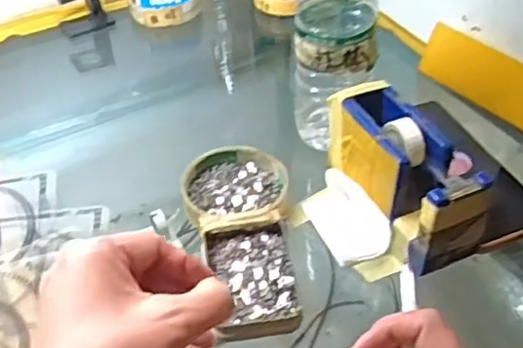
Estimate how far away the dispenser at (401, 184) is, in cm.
44.9
